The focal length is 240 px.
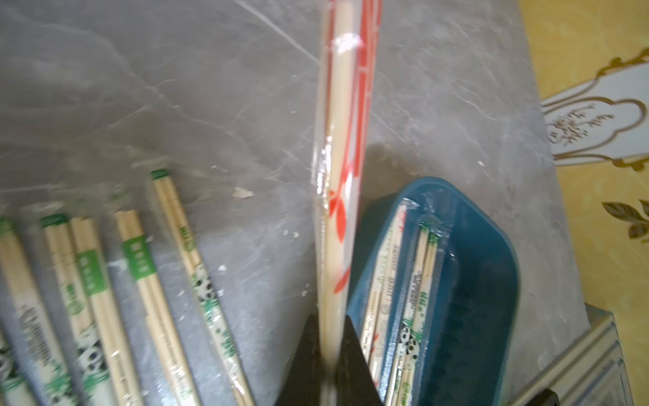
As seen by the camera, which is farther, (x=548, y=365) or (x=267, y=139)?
(x=548, y=365)

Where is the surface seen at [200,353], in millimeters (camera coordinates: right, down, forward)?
(-92, 104, 177)

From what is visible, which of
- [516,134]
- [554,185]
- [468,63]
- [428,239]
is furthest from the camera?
[554,185]

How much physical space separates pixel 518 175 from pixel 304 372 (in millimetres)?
412

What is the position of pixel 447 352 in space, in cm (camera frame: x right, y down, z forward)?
(12.4, 14.2, 24.5)

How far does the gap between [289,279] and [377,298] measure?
92 mm

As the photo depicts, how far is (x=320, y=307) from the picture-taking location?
74 millimetres

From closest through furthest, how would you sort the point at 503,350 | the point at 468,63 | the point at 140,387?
the point at 140,387 → the point at 503,350 → the point at 468,63

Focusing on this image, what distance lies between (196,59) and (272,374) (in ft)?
0.818

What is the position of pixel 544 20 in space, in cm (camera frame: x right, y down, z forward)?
(38.8, -30.2, 40.9)

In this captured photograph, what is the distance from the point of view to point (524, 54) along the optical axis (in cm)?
38.0

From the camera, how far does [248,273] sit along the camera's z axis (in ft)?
0.637

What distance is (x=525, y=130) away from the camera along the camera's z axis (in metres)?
0.365

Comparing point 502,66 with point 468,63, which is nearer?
point 468,63

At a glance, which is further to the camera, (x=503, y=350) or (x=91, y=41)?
(x=503, y=350)

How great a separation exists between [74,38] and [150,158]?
9.0cm

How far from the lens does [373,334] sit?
23.3cm

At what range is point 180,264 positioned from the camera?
177 millimetres

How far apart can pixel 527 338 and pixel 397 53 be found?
389 mm

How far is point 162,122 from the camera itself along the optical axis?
0.178 meters

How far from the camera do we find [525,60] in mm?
380

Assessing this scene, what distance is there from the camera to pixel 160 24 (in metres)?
0.182

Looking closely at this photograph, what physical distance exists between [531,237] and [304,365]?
16.33 inches
